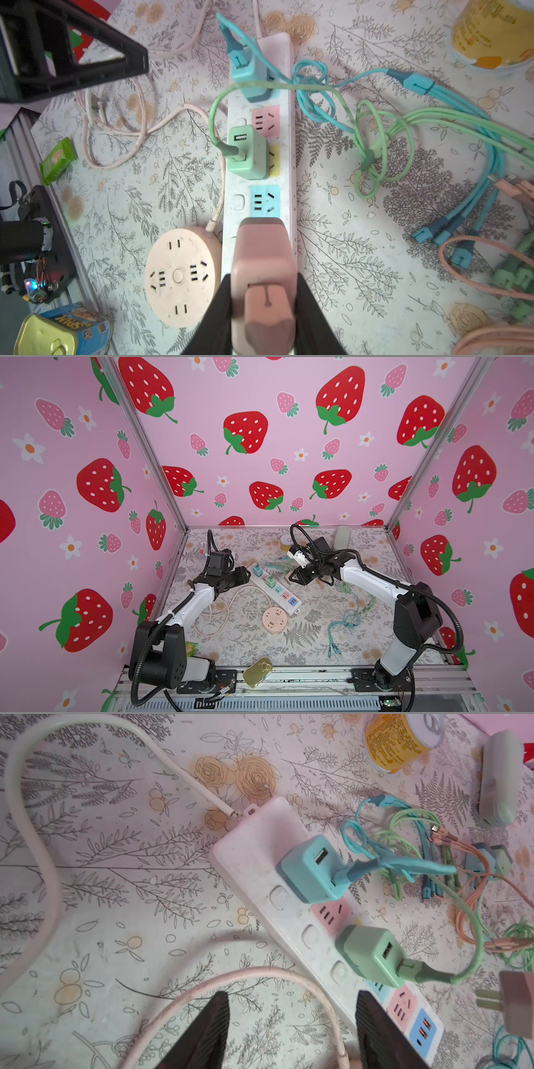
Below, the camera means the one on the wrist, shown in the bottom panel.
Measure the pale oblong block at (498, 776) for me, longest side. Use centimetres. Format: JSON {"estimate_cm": 17.5}
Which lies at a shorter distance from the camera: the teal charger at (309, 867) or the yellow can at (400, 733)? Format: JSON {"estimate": "teal charger"}
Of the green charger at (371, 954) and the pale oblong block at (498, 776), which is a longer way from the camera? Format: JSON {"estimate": "pale oblong block"}
